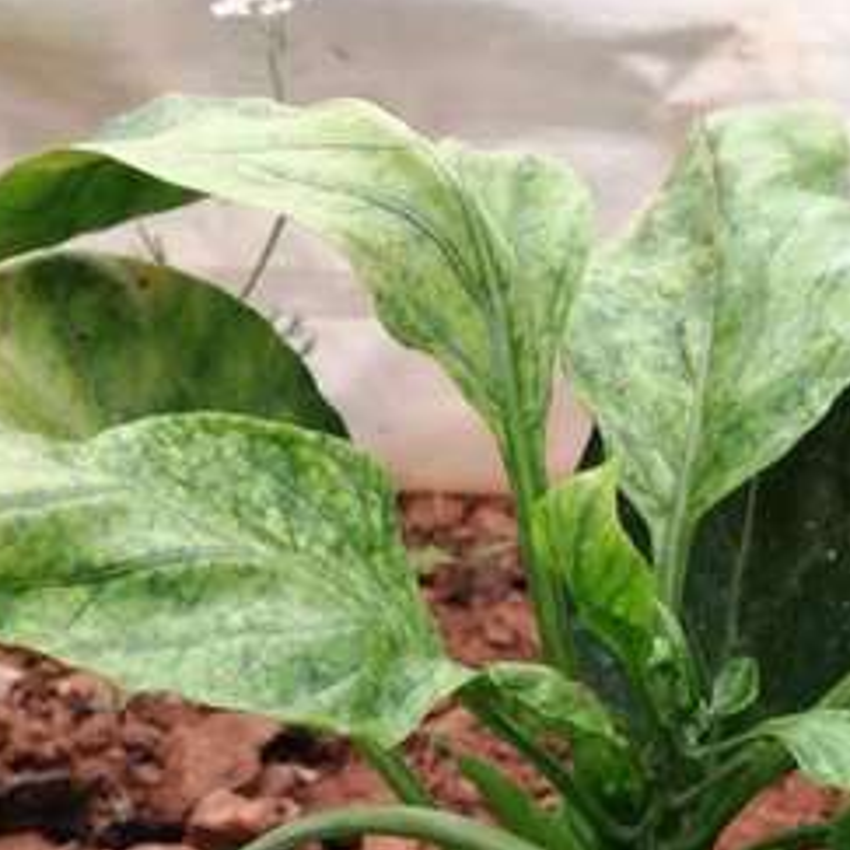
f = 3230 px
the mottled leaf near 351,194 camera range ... 59.1 cm.
